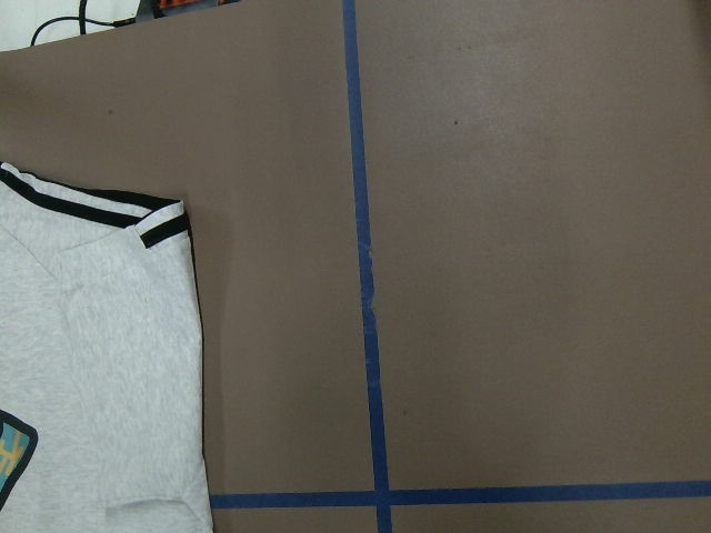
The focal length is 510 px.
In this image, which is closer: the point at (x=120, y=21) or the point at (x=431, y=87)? the point at (x=431, y=87)
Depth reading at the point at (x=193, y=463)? 38.2 cm
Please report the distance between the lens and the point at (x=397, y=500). 35.7 cm
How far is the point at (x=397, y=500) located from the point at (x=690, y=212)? 28.0 cm
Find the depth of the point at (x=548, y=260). 35.9 cm
